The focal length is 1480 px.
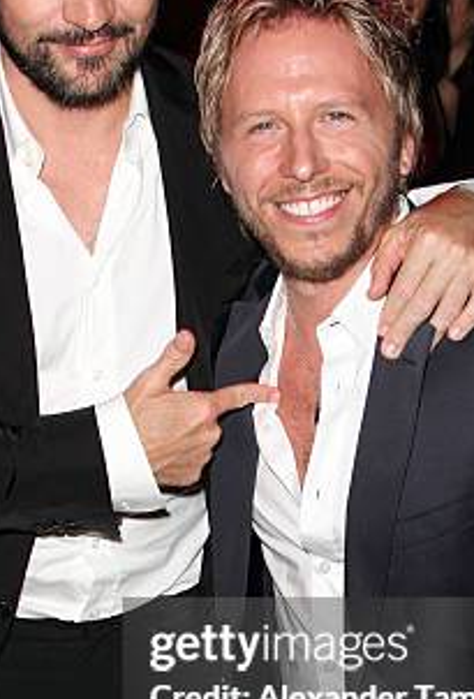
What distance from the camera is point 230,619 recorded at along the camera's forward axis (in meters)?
2.00

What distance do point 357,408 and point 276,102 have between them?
393mm

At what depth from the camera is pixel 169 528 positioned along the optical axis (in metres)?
2.13

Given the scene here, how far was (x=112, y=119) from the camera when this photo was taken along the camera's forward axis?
215 centimetres

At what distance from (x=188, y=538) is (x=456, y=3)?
8.85 feet

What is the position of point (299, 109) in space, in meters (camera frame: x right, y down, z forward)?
(0.08, -0.29, 1.85)

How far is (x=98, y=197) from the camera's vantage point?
2142mm

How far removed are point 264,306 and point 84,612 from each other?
512 millimetres

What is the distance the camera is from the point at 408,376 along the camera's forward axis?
170cm

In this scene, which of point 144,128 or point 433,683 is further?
point 144,128

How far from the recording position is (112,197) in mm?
2105

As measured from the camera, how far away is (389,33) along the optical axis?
6.27 feet

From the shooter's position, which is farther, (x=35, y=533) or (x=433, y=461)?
(x=35, y=533)

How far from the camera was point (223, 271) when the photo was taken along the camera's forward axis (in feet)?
6.98

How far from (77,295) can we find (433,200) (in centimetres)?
51

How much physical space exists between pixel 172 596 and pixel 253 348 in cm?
42

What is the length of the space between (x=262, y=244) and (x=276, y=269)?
0.16 metres

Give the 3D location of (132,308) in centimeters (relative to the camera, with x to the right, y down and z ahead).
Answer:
(-15, -6, 209)

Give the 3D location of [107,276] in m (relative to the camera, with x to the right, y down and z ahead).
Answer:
(-0.18, -0.10, 2.08)

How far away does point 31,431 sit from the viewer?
6.46 feet

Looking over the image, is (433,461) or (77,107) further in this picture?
(77,107)
